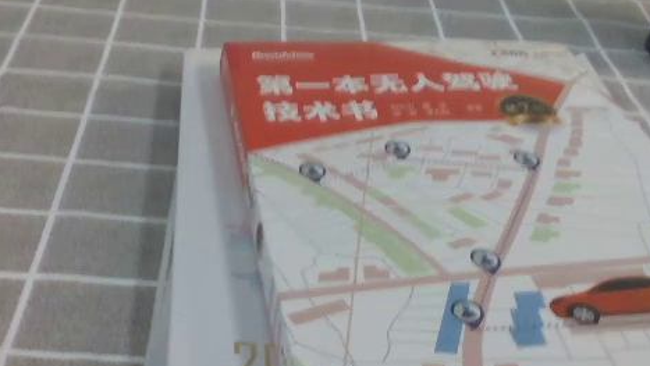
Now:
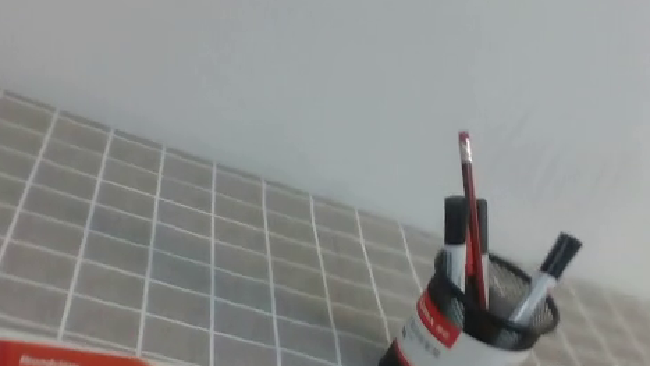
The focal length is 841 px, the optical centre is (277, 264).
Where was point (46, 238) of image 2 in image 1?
out of view
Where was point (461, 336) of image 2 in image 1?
out of view
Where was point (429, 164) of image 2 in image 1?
out of view
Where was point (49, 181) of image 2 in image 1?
out of view
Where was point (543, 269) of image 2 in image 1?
out of view
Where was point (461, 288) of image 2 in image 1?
out of view
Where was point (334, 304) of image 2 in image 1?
out of view
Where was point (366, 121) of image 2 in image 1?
out of view
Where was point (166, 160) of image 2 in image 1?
out of view
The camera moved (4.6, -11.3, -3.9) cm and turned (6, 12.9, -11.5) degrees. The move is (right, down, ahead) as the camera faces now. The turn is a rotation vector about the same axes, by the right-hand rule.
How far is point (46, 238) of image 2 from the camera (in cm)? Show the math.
Match in image 1: out of view, so can't triangulate
Estimated depth ≈ 57.3 cm
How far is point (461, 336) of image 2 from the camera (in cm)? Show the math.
Match in image 1: out of view, so can't triangulate
Estimated depth ≈ 53.3 cm
